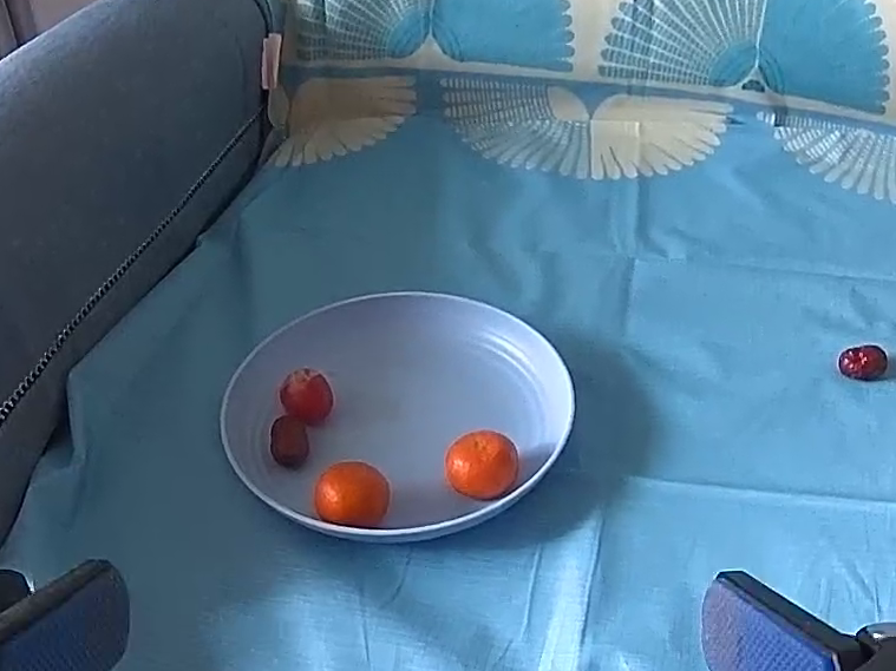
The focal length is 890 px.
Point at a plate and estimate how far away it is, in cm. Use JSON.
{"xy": [422, 367], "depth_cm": 54.4}
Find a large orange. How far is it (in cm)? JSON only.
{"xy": [350, 494], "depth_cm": 43.6}
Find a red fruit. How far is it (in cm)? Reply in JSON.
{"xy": [303, 393], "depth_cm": 50.4}
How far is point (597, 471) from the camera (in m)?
0.472
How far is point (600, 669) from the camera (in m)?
0.375
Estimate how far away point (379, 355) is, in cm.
55.2
